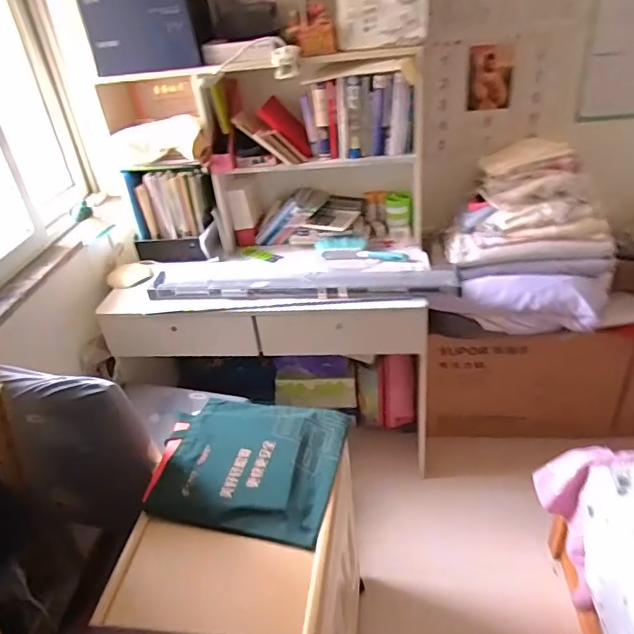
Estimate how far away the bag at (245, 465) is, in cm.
110.8
